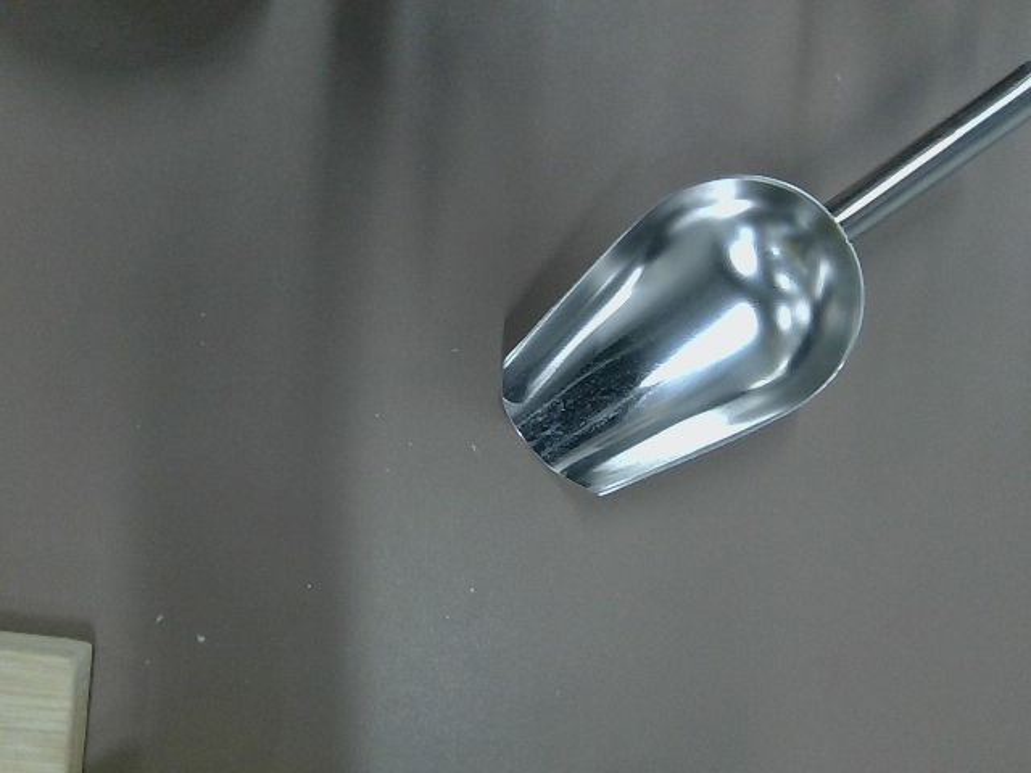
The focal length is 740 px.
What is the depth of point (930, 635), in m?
0.34
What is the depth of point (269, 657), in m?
0.32
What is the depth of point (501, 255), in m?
0.32
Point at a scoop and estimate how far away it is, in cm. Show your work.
Position in the image: (693, 355)
Edges: (739, 178), (834, 375)
Apparent span = sqrt((834 - 739)^2 + (375 - 178)^2) = 219 px
Physical span: about 8.5 cm
Depth = focal length * physical span / apparent span = 740 * 8.5 / 219 = 28.7 cm
